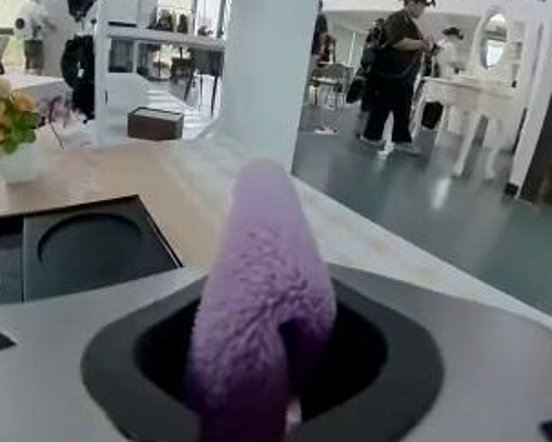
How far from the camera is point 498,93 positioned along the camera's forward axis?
5.962 feet

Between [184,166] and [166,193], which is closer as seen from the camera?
[166,193]

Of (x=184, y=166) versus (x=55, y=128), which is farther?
(x=55, y=128)

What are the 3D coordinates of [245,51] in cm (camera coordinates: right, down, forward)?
(-10.7, -56.3, 79.8)

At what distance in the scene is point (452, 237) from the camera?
4.837 feet

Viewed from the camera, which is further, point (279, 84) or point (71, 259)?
point (279, 84)

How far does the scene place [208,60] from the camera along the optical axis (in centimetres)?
282.8

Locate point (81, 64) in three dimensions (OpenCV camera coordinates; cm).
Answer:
(-66.4, -47.5, 69.3)

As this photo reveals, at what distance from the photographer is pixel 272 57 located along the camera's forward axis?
83.4 centimetres

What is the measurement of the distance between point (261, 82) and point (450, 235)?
1373mm

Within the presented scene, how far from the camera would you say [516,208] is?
1790 millimetres

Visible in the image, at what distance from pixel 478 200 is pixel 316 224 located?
2.103 meters

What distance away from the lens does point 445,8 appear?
11.990ft

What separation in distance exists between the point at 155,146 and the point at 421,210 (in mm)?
1680

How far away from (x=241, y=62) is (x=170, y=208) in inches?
27.34

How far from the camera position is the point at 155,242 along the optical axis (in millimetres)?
205

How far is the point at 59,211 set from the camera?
0.674ft
